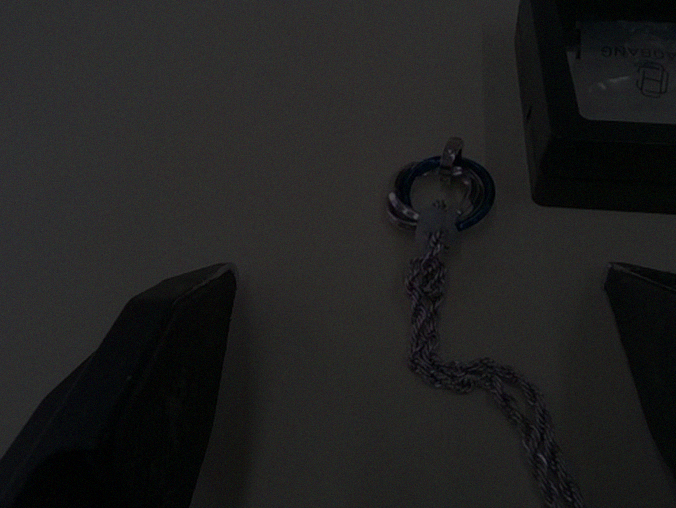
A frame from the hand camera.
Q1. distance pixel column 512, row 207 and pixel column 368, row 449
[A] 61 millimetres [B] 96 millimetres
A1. A

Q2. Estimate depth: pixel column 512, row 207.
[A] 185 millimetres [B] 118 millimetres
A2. B

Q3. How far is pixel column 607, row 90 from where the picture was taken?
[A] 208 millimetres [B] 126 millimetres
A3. B

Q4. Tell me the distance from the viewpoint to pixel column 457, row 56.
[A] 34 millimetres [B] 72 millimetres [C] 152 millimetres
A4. C

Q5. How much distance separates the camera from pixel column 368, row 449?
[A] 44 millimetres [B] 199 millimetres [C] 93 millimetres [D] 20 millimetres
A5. C

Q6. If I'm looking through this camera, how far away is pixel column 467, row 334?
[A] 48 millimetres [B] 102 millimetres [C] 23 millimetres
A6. B

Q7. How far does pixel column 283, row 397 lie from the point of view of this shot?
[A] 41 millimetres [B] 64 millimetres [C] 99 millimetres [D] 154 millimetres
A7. C

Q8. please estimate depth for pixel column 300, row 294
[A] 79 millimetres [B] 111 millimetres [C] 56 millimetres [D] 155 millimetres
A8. B

